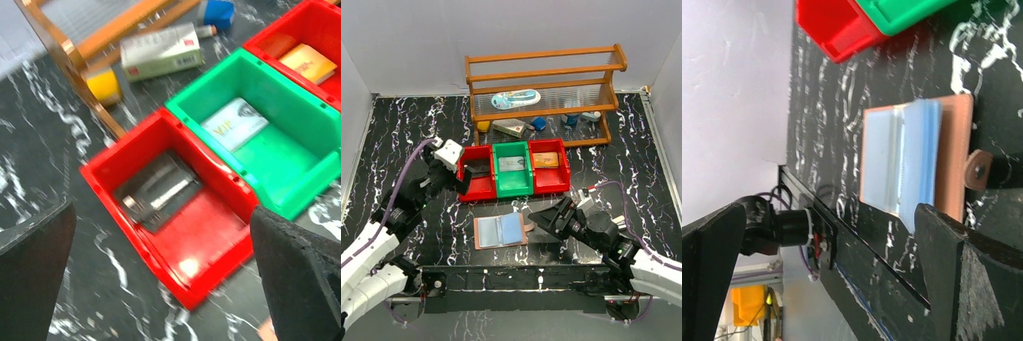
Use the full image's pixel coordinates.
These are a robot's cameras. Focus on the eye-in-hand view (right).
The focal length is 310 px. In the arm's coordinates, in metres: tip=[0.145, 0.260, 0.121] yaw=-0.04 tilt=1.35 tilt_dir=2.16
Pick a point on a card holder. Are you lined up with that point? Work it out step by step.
Card holder: at (905, 152)
Spot straight below the gripper: (996, 203)
Gap right in the picture ≈ -0.077 m
Gap up in the picture ≈ 0.038 m
Picture right, in the arm's axes = (cos(yaw), sin(yaw)) = (cos(-0.04), sin(-0.04)) = (0.999, -0.040)
Picture up, in the arm's axes = (-sin(yaw), cos(yaw)) = (0.040, 0.999)
Move = gap right × picture right + gap up × picture up = -0.077 × (0.999, -0.040) + 0.038 × (0.040, 0.999) = (-0.075, 0.041) m
Goal = tip + move = (0.145, 0.260) + (-0.075, 0.041) = (0.070, 0.301) m
Distance to move = √((-0.075)² + 0.041²) = 0.085 m
Lined up (within 0.02 m)? 0.085 ≥ 0.02, so no
